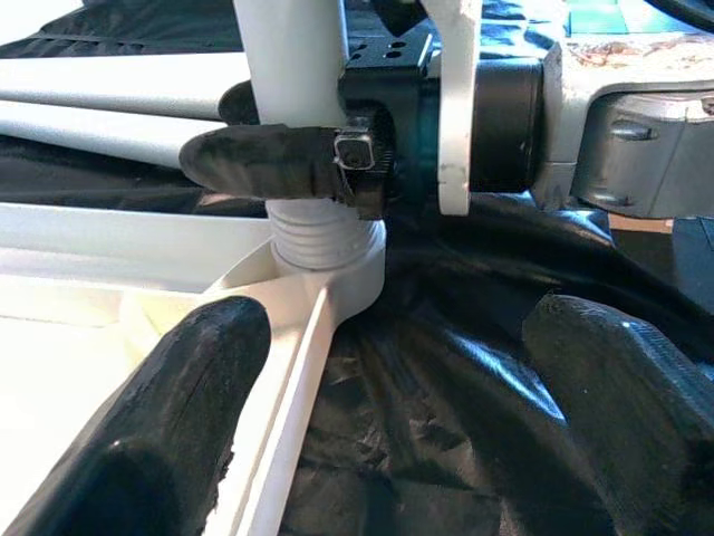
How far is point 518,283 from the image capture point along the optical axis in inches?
8.86

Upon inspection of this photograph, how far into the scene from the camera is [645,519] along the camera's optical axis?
0.065 m

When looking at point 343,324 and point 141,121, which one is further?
point 141,121

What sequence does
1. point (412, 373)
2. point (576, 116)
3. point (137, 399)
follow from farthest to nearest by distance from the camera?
point (412, 373) > point (576, 116) > point (137, 399)

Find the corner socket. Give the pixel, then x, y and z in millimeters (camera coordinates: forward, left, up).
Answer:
[336,262], at (198, 12, 1)

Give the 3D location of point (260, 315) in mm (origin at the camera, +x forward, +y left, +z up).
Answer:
(98, 22, -11)

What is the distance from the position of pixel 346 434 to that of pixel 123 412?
127 mm

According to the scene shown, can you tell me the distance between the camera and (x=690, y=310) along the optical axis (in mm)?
207

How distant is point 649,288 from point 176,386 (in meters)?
0.225

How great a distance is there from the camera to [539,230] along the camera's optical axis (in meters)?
0.235

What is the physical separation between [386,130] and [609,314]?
9.6 centimetres

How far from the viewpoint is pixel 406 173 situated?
15.9 cm

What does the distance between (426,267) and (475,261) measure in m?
0.026

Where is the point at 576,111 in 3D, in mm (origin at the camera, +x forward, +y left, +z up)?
(132, -63, 45)

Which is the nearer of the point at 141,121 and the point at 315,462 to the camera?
the point at 315,462

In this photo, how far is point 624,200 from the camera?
14.1 centimetres

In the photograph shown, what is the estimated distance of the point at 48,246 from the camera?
0.267m

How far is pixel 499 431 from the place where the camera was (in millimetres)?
169
